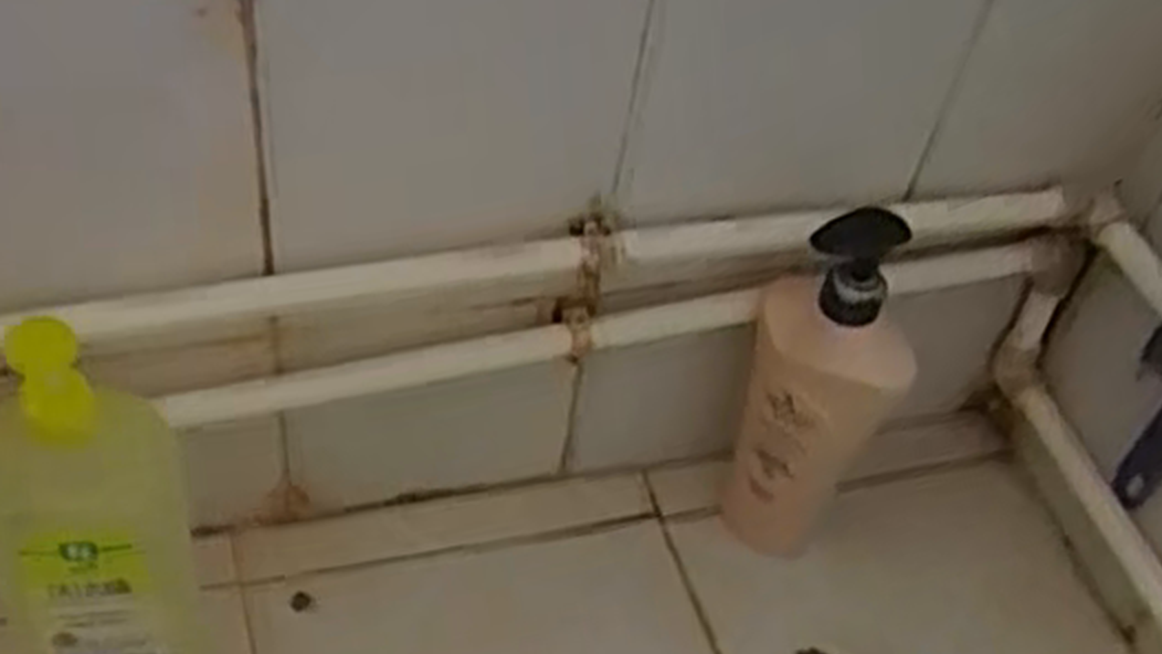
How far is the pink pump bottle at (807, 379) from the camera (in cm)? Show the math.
Edges: (863, 205), (798, 548)
Real span ≈ 22.1 cm
Span in pixels = √((863 − 798)² + (548 − 205)²) = 349 px
Focal length ≈ 1300 px
Depth = focal length × real span ÷ span in pixels = 1300 × 22.1 ÷ 349 = 82.3 cm
